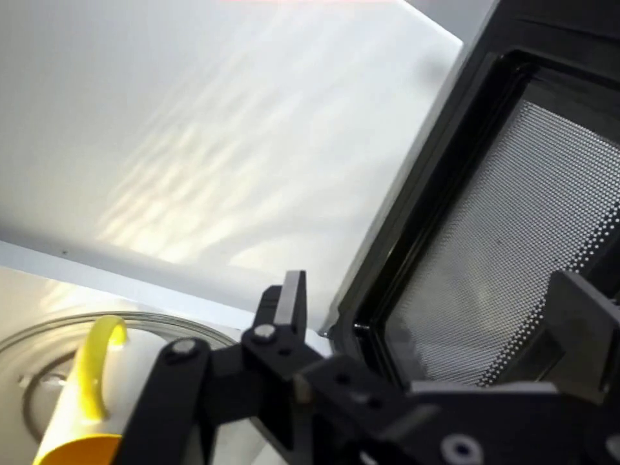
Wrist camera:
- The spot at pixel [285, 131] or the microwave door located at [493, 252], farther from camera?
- The spot at pixel [285, 131]
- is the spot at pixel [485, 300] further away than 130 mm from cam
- Yes
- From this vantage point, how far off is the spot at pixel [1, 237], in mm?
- 368 mm
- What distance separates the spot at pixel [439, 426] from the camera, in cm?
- 7 cm
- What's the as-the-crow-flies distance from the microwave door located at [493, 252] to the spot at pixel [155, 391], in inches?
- 11 in
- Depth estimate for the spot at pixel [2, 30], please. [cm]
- 29 cm
